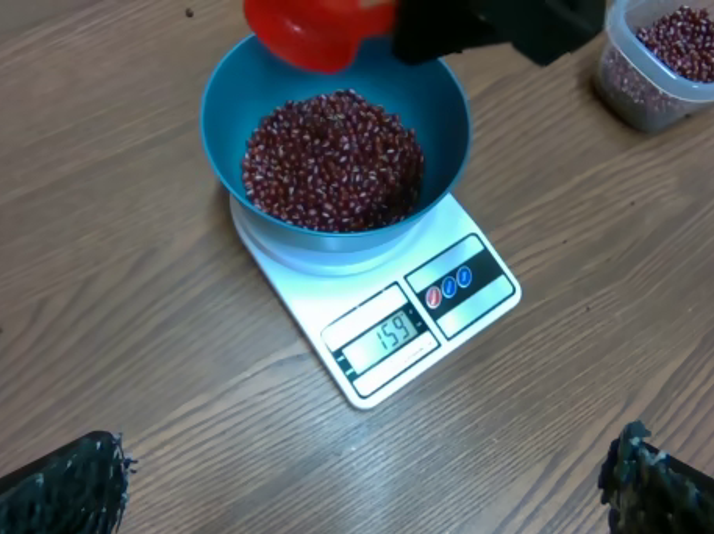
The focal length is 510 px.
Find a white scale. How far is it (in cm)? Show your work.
Location: (389, 303)
Edge pixels: (290, 310), (455, 200)
Span in pixels = √((455 - 290)² + (310 - 200)²) = 198 px
Actual span ≈ 14.9 cm
Depth = focal length × actual span / span in pixels = 510 × 14.9 / 198 = 38.4 cm
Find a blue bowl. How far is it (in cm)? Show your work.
Location: (257, 83)
Edge pixels: (203, 141), (468, 147)
Span in pixels = √((468 - 203)² + (147 - 141)²) = 265 px
Actual span ≈ 16.3 cm
Depth = focal length × actual span / span in pixels = 510 × 16.3 / 265 = 31.4 cm
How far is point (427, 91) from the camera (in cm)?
35.2
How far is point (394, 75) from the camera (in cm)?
36.3
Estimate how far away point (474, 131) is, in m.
0.443
